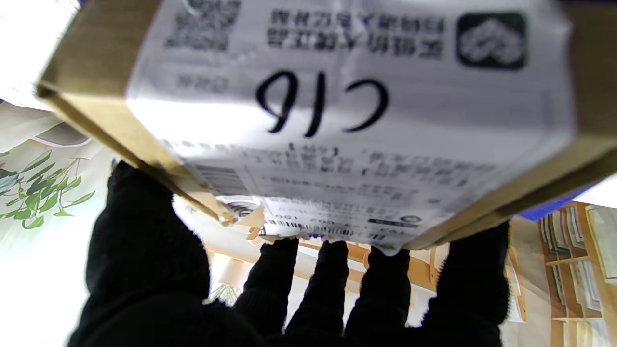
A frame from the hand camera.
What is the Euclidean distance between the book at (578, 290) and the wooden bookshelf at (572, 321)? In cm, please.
7.2
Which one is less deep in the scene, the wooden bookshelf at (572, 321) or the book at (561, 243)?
wooden bookshelf
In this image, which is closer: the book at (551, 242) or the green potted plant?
green potted plant
